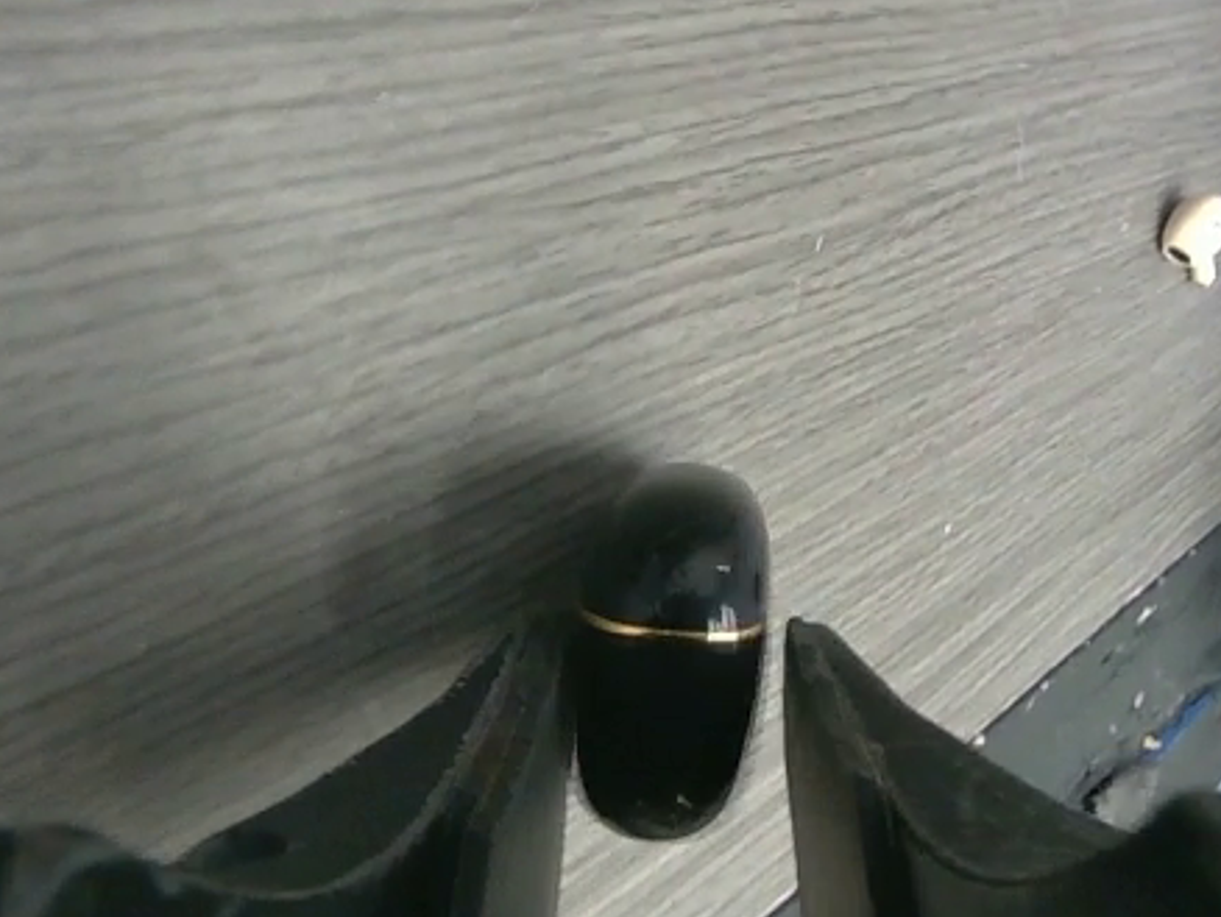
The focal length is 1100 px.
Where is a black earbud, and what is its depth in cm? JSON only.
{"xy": [673, 617], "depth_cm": 12.3}
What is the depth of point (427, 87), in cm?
12.9
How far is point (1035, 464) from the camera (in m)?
0.255
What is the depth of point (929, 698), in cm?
24.0
